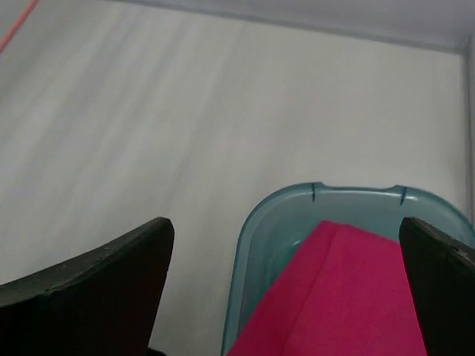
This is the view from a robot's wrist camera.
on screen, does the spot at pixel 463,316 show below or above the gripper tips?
below
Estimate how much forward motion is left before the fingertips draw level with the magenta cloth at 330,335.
4.0 cm
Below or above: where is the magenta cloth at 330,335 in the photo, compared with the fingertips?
below
